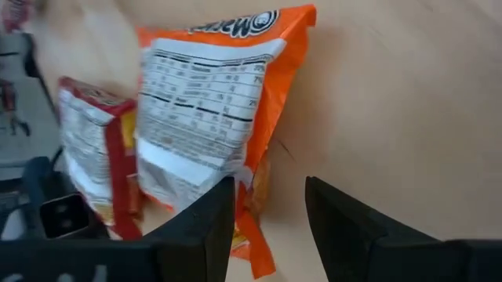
From the wrist camera's point of view, how high or low is the packet at pixel column 220, row 66 relative to the gripper's aim, in centimeters? Leave out the unit. Positive means down. -> -4.8
How far should the end effector advance along its axis to be level with the packet at pixel column 220, row 66, in centimeters? Leave out the unit. -> 1.8
Does aligning the hand with the packet at pixel column 220, row 66 involve moving right? (Y/N) -> N.
